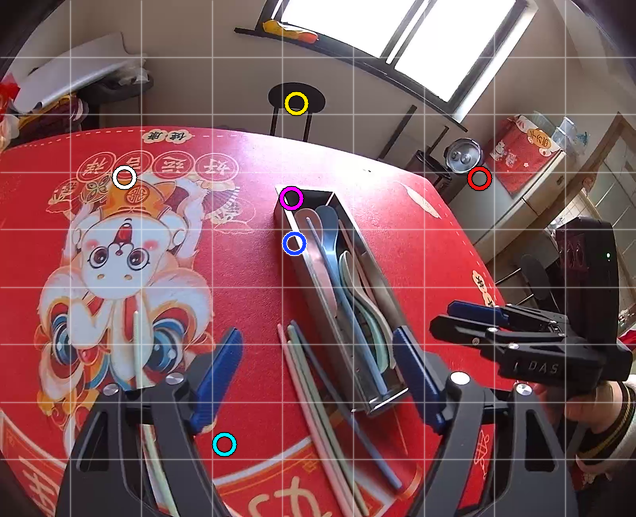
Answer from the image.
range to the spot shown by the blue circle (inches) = 11
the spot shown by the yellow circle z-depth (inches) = 31
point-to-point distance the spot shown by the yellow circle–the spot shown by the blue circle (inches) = 31
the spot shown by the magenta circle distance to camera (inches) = 13
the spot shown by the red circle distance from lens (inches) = 59
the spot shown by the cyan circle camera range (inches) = 6
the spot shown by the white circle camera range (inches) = 10
